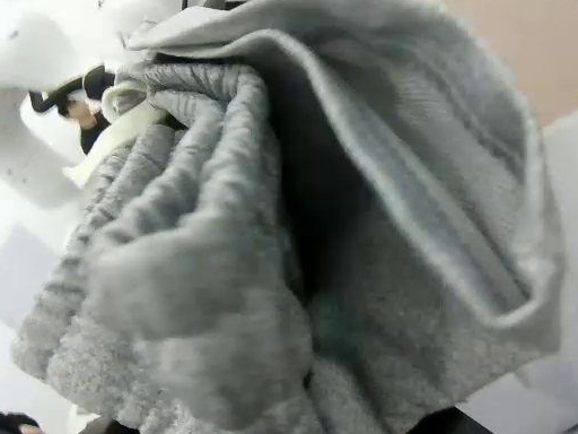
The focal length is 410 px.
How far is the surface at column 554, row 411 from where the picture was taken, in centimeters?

Roughly 21.5 centimeters from the viewpoint.

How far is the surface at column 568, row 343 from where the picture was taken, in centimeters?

Roughly 23.4 centimeters from the viewpoint.

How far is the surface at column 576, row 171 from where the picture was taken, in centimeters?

Roughly 29.4 centimeters from the viewpoint.

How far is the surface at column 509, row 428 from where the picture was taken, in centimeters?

Roughly 23.5 centimeters from the viewpoint.

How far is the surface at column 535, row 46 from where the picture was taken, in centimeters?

Roughly 39.8 centimeters from the viewpoint.

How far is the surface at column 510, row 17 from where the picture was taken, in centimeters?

Roughly 45.7 centimeters from the viewpoint.

